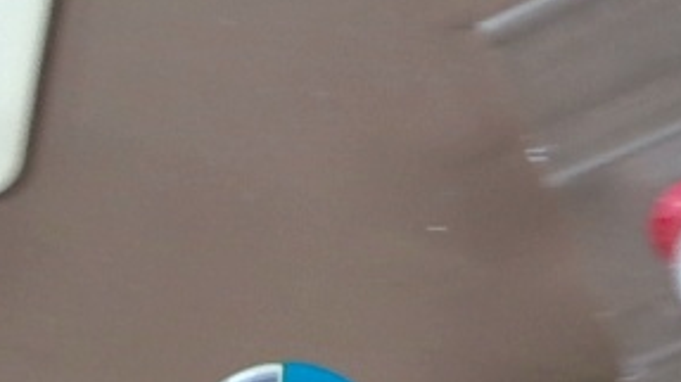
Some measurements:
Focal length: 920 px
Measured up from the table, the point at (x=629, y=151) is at 0mm.
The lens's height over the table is 547mm.
